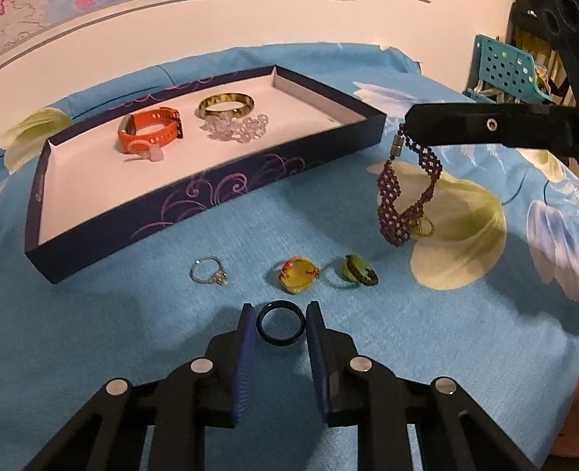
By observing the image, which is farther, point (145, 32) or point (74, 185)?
point (145, 32)

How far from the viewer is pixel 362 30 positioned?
0.445 meters

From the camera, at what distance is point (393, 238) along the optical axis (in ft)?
0.538

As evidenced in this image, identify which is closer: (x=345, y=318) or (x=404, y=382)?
(x=404, y=382)

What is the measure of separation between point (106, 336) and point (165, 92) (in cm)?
26.5

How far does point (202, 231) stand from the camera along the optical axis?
6.65 inches

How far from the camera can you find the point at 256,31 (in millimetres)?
356

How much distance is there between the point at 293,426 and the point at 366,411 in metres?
0.053

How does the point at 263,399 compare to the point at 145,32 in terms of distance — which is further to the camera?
the point at 145,32

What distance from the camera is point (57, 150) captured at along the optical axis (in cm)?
21.8

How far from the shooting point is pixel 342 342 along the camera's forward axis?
0.093 m

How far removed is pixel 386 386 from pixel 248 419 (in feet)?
0.212

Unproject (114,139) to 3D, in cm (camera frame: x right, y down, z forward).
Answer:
(-18.4, -10.3, 24.6)

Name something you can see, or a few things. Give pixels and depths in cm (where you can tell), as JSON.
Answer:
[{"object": "silver ring", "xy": [209, 270]}, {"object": "dark ring", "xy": [281, 323]}, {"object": "clear bead bracelet", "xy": [237, 129]}, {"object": "dark blue tray", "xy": [203, 194], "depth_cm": 17.0}, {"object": "orange watch", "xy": [149, 129]}, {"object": "blue floral cloth", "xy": [92, 334], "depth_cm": 11.6}]

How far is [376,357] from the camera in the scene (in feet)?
0.398

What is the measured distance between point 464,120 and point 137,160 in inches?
9.50

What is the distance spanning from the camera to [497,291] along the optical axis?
0.146 meters

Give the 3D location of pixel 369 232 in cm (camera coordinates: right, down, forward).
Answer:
(5.0, -0.2, 17.5)
